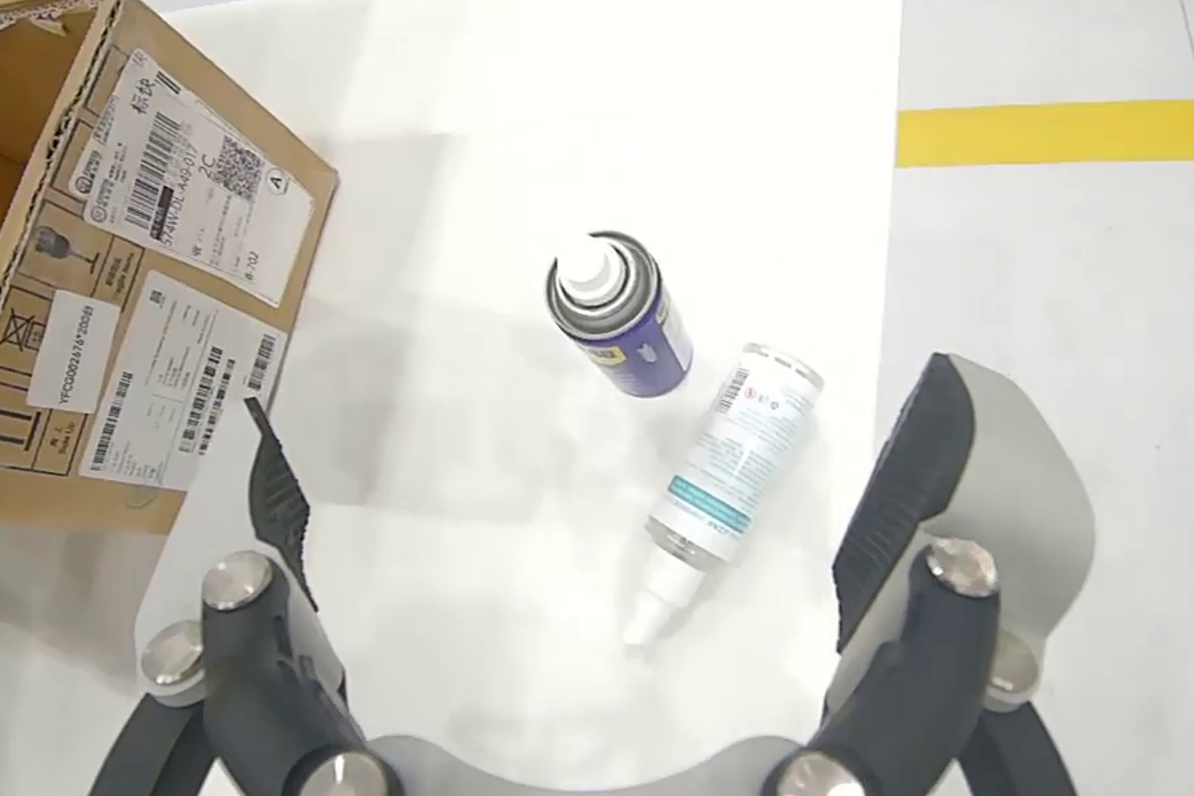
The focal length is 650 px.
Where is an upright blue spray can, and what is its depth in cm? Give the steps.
Pixel: (625, 327)
Opposite edges: (582, 351), (664, 283)
Size in pixels = √((664 - 582)² + (351 - 283)²) = 107 px
True size ≈ 3.9 cm
Distance from the camera = focal length · true size / size in pixels = 650 · 3.9 / 107 = 23.7 cm
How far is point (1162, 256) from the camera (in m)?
0.837
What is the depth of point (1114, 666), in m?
0.685
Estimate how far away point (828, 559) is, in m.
0.277
